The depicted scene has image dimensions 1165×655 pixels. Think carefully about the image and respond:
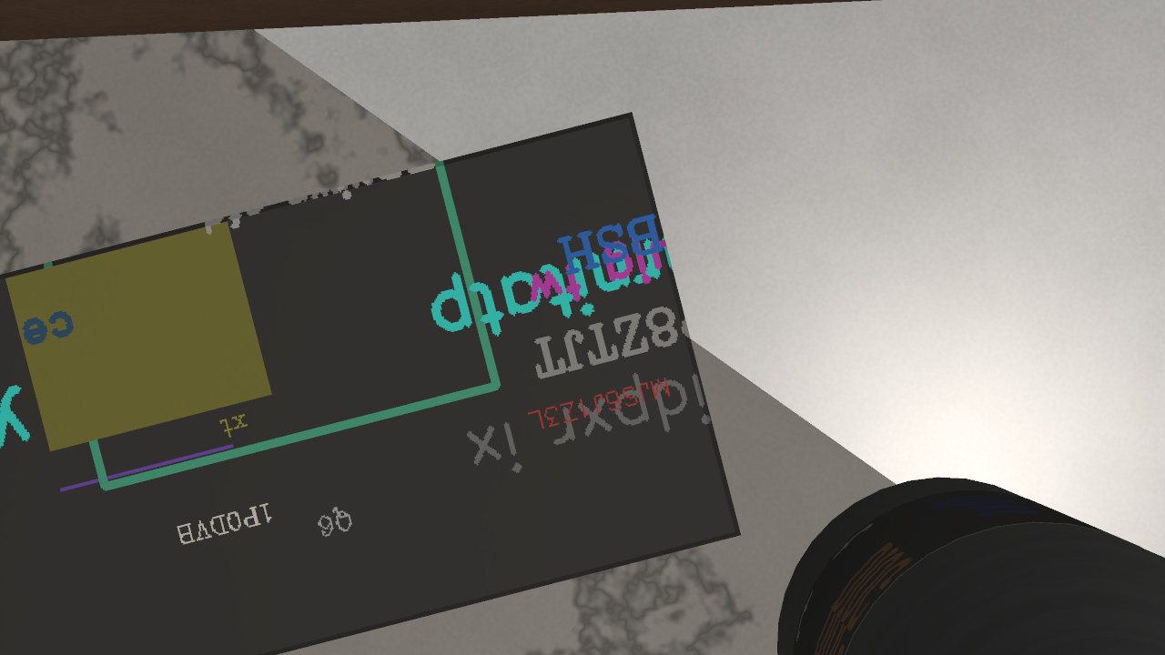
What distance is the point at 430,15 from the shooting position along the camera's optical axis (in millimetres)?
530

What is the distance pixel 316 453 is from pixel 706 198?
4.19 inches

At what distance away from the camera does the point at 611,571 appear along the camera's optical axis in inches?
21.43

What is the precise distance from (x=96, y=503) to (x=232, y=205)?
0.092 m

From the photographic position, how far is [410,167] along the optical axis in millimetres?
544

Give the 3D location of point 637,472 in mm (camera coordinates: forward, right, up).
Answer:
(467, 9, -23)

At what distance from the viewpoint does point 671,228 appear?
54.1cm

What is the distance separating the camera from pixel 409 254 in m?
0.467

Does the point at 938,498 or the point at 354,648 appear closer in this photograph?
the point at 938,498

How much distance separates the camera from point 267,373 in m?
0.467

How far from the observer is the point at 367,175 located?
54.4cm

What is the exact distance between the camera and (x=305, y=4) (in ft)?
1.647

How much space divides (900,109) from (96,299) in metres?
0.156

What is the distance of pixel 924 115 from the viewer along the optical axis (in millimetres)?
541

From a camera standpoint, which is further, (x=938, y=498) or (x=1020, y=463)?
(x=1020, y=463)

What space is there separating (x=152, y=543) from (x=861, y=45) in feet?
0.531

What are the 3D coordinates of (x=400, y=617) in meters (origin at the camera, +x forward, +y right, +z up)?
(0.467, -0.028, -0.045)

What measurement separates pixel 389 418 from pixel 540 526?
29 mm

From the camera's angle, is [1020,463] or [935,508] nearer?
[935,508]

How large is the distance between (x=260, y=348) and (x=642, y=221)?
6.2 cm

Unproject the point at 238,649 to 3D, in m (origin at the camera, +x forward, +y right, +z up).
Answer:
(0.467, -0.053, -0.050)
